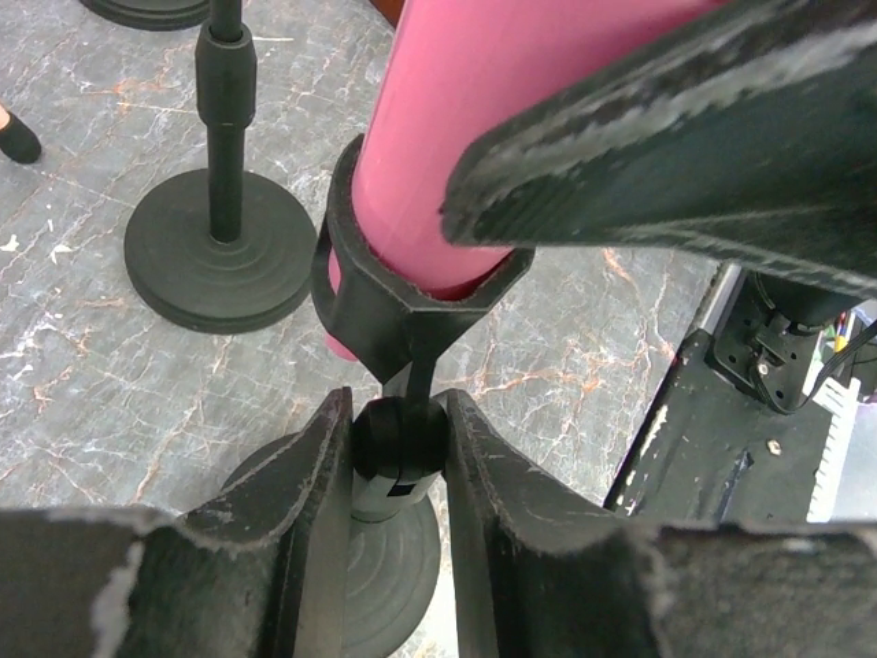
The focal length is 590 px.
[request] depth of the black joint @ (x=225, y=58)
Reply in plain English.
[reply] 22.6 cm.
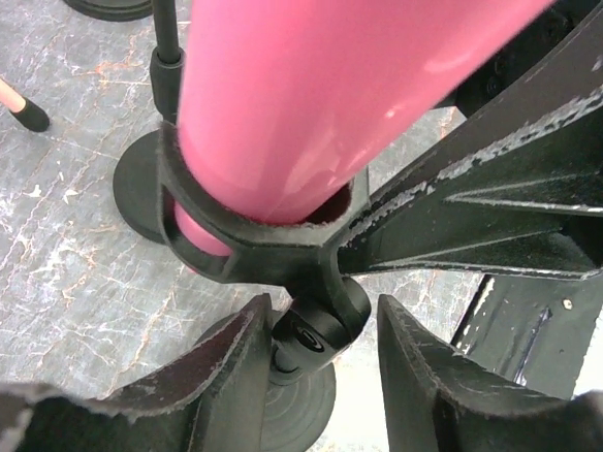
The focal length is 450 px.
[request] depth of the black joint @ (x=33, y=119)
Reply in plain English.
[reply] 35.9 cm.
